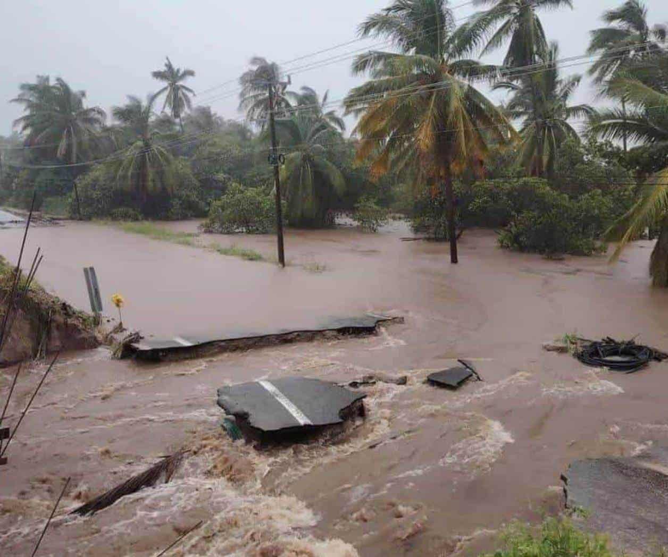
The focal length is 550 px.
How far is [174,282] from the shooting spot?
584 inches

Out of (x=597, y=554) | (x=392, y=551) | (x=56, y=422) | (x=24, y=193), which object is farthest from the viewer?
(x=24, y=193)

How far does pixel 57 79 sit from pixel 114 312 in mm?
34750

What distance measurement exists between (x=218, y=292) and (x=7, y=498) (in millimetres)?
9162

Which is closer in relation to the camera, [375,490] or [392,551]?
[392,551]

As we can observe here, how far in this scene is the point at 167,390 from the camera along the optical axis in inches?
281

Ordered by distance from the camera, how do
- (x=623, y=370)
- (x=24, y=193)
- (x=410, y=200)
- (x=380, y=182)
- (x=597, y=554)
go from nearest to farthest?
(x=597, y=554)
(x=623, y=370)
(x=410, y=200)
(x=380, y=182)
(x=24, y=193)

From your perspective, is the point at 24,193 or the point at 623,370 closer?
the point at 623,370

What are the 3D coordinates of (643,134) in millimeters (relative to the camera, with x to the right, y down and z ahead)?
(7375, -3438, 13000)

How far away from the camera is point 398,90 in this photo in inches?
639

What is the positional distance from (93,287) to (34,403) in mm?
3868

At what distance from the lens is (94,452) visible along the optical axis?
18.0 ft

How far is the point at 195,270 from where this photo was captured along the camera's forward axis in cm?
1698

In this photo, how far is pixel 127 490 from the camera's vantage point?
470 centimetres

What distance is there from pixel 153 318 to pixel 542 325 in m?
7.60

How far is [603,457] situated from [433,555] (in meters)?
2.11

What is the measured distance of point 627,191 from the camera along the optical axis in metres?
20.5

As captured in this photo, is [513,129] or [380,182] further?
[380,182]

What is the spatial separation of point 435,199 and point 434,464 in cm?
1911

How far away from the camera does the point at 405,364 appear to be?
8.20 metres

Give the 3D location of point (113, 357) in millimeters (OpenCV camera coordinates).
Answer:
(-3454, 1237, 8555)

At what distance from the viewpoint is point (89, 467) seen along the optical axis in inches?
204

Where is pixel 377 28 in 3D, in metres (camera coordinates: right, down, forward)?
(1.39, -7.89, 17.25)
